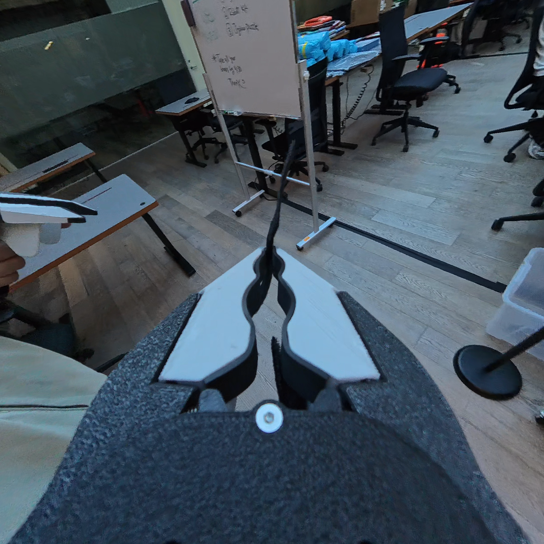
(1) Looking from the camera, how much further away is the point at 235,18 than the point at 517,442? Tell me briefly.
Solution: Just about 0.29 metres.
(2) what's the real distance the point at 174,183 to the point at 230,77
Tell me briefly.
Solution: About 2.25 metres apart.
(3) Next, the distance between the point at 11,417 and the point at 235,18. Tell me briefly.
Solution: 1.81 metres
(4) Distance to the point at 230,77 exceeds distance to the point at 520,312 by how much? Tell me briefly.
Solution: Depth difference is 0.55 metres.
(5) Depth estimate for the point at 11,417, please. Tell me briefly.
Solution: The point at 11,417 sits about 0.24 metres away.
